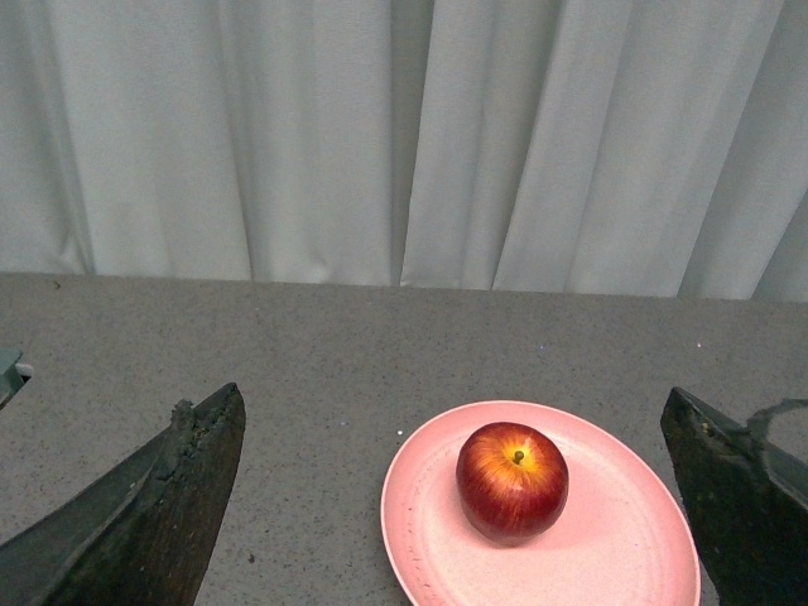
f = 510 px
In reality, the apple at <511, 474> is 8.0 cm wide.
